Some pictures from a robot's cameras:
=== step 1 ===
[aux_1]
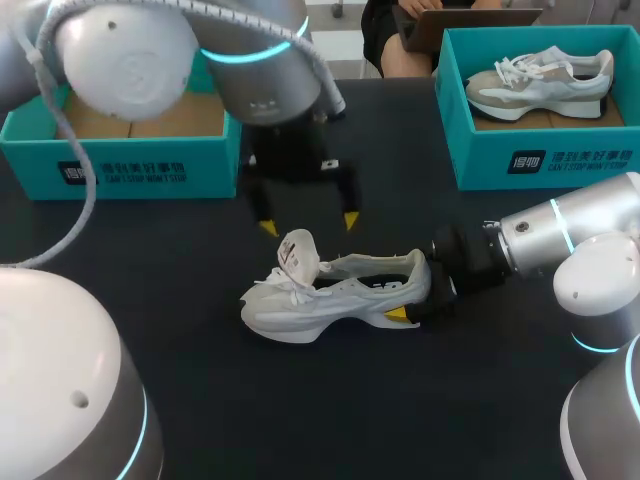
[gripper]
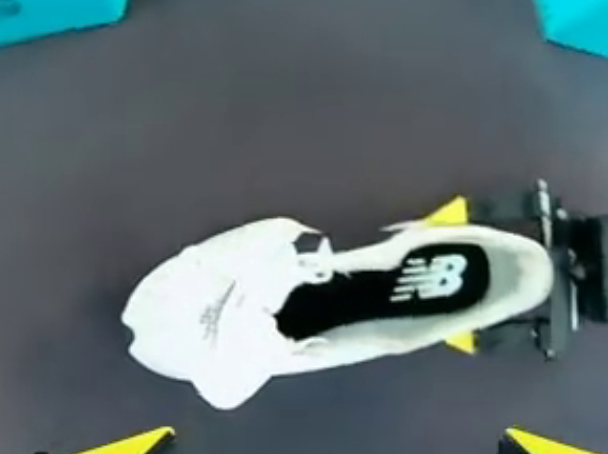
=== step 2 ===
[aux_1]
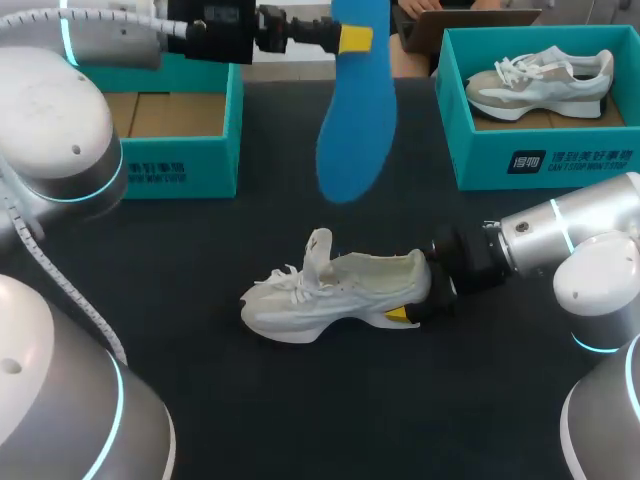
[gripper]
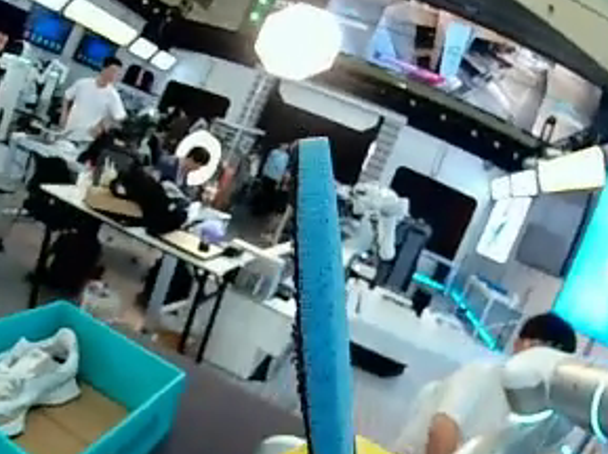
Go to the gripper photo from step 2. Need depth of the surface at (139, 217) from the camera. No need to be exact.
86 inches or so.
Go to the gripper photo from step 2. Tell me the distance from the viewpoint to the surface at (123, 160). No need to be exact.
Roughly 94 inches.
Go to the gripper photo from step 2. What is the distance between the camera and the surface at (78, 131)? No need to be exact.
141 inches.
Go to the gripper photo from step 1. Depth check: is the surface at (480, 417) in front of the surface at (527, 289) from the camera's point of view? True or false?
False
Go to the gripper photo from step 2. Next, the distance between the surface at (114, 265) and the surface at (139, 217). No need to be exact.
It comes to 52 inches.
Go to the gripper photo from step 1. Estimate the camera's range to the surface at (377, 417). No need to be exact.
I'd estimate 14 inches.
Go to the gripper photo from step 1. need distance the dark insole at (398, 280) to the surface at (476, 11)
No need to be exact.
My estimate is 11 inches.
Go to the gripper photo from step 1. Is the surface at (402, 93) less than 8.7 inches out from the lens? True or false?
False
